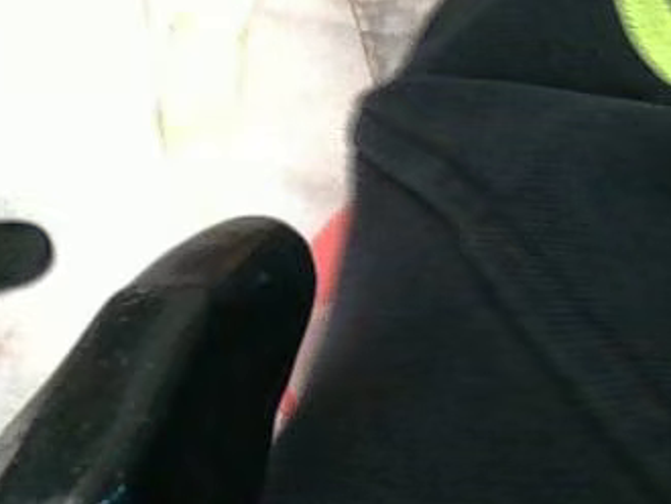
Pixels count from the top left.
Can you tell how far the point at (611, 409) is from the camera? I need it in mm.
89

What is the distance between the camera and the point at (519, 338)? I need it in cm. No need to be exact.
10

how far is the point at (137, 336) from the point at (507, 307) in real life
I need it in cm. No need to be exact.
5

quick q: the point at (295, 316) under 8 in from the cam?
Yes.

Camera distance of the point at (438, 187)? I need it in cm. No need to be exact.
11

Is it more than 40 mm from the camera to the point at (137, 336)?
Yes.

